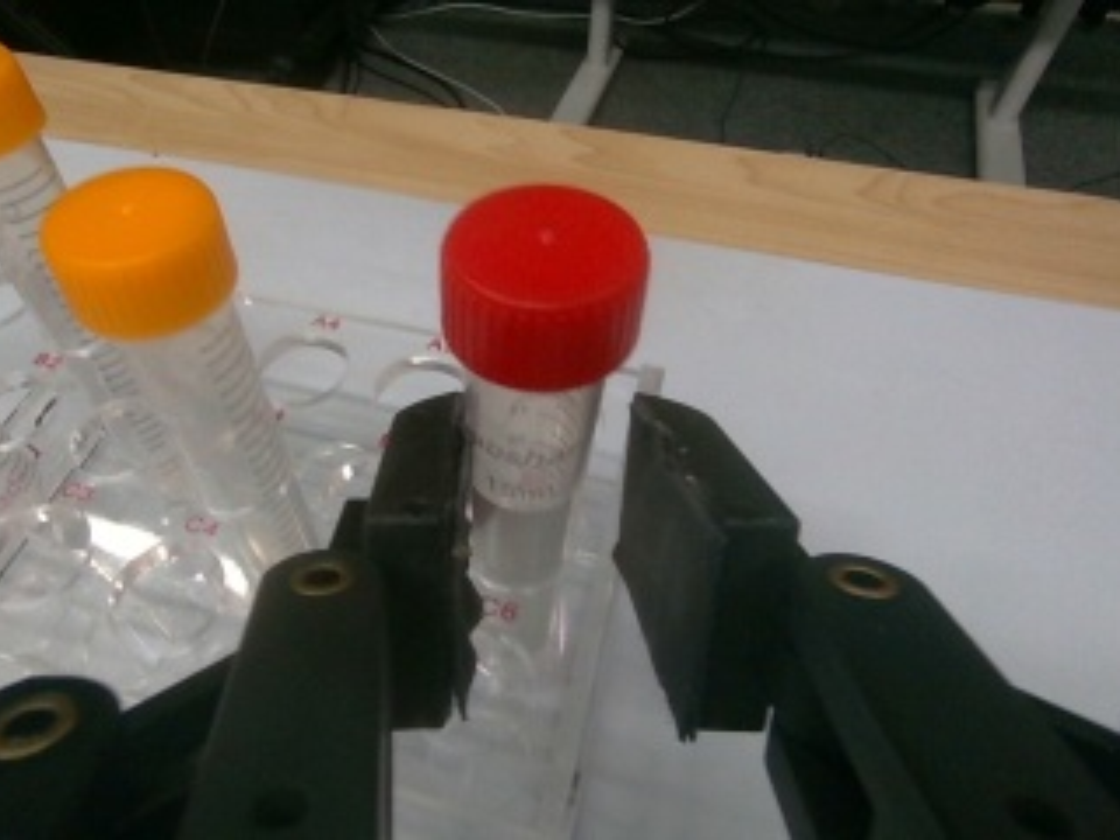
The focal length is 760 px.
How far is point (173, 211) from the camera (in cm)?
8.8
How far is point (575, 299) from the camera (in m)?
0.057
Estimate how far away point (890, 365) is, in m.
0.230
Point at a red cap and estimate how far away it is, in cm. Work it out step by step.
Pixel: (540, 246)
Edges: (442, 288), (645, 288)
Size in pixels = 645 − 442 = 203 px
Actual size ≈ 1.6 cm
Distance from the camera = focal length × actual size ÷ size in pixels = 760 × 1.6 ÷ 203 = 6.0 cm
